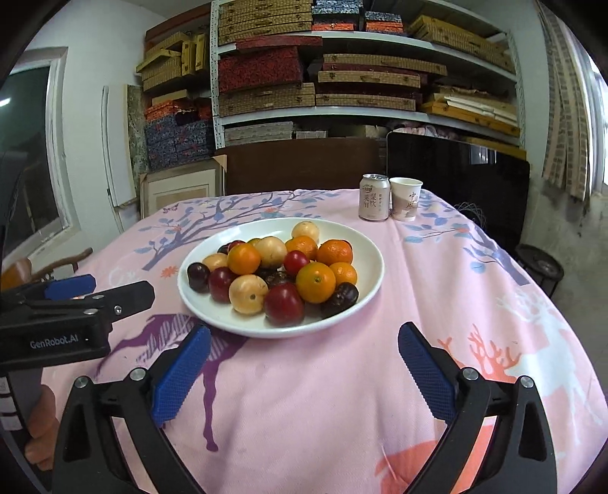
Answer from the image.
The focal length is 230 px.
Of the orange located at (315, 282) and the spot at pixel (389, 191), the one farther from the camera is the spot at pixel (389, 191).
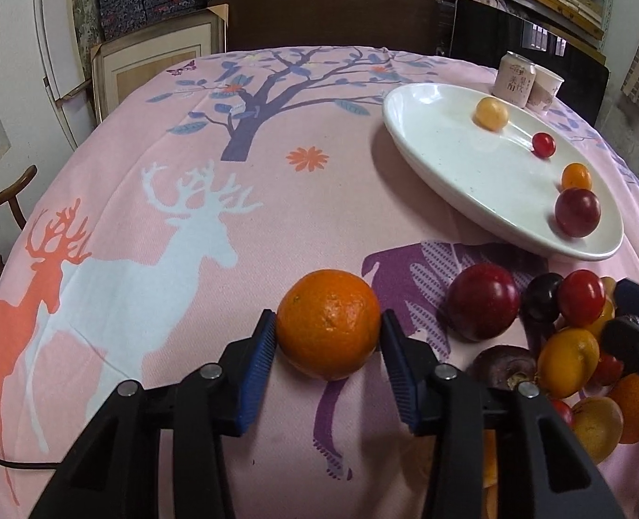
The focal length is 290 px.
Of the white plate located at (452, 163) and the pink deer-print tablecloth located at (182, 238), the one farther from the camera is the white plate.
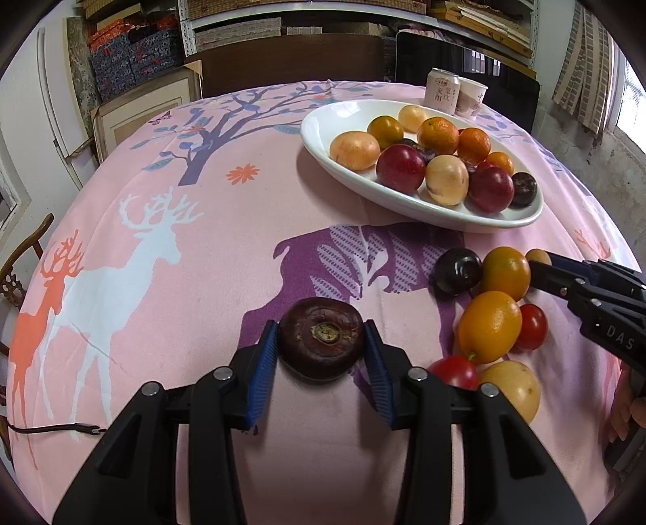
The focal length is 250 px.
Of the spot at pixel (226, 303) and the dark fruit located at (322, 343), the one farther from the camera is the spot at pixel (226, 303).
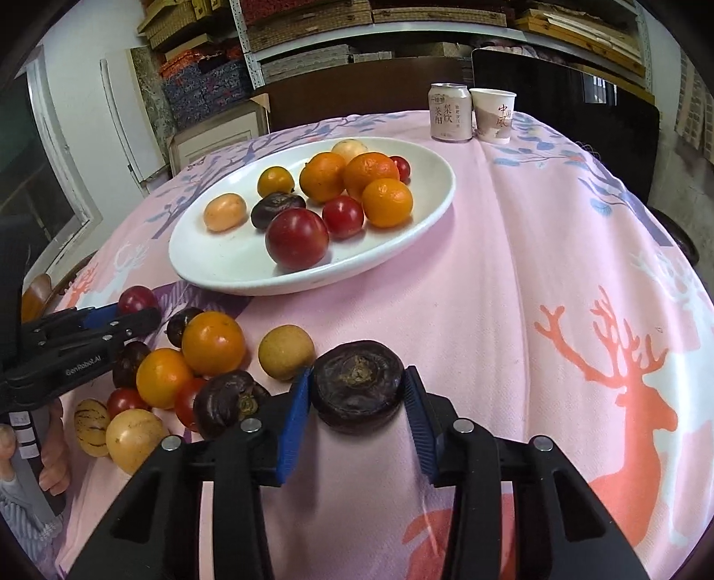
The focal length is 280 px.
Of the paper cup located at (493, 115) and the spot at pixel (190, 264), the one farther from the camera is the paper cup located at (493, 115).
